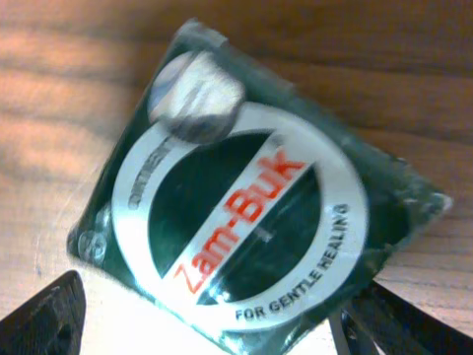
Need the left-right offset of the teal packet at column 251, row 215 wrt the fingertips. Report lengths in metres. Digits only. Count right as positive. 0.012
